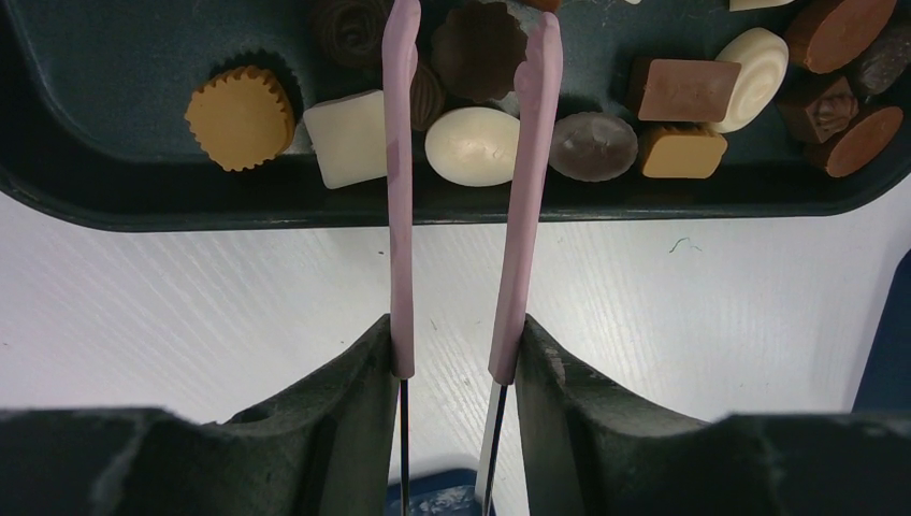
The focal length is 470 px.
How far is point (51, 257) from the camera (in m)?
0.16
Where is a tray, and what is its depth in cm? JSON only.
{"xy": [105, 59], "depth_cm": 13.7}
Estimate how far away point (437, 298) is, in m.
0.21
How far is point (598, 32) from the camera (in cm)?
16.2
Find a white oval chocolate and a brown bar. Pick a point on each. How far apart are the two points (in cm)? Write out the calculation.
White oval chocolate: pixel (473, 137), depth ≈ 15.5 cm
Brown bar: pixel (681, 88), depth ≈ 16.3 cm
Difference across the image ≈ 7.6 cm
Depth difference = 16.3 - 15.5 = 0.8 cm
Straight-line distance = √(difference across the image² + depth difference²) = √(7.6² + 0.8²) = 7.6 cm
